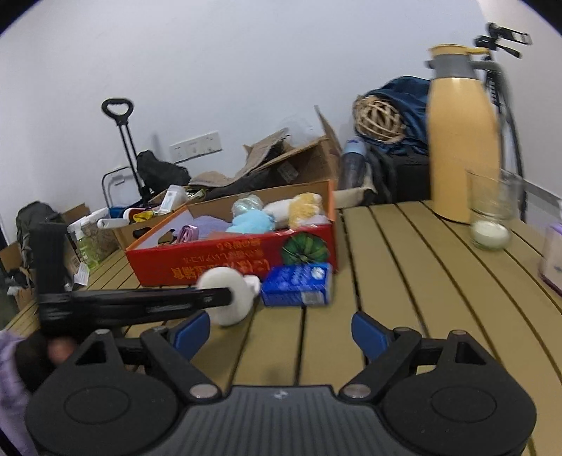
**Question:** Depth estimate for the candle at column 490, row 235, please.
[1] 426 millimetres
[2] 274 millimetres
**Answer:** [2]

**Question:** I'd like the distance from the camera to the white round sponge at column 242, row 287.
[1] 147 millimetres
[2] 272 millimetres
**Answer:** [2]

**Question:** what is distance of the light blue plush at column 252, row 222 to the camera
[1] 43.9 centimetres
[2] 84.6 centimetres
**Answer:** [1]

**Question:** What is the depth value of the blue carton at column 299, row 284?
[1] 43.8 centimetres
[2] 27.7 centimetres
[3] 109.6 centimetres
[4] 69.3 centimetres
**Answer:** [2]

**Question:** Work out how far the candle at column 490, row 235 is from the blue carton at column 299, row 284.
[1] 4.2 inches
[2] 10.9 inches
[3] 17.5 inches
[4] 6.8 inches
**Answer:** [2]

